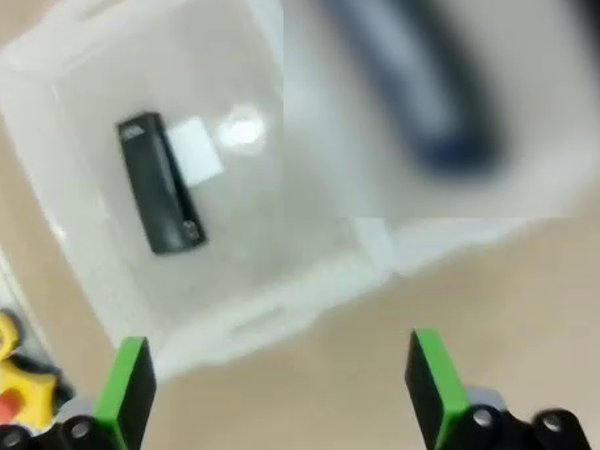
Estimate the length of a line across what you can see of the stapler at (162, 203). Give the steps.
True size ≈ 11.2 cm
Opposite edges: (131, 118), (181, 252)
Size in the image = √((181 - 131)² + (252 - 118)²) = 143 px
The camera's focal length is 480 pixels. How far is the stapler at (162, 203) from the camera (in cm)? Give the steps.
Depth = focal length × true size / size in the image = 480 × 11.2 / 143 = 37.6 cm
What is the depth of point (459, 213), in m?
0.389
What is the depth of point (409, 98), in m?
0.379
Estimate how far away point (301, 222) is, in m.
0.398
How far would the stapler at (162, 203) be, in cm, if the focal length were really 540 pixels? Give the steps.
Depth = focal length × true size / size in the image = 540 × 11.2 / 143 = 42.3 cm
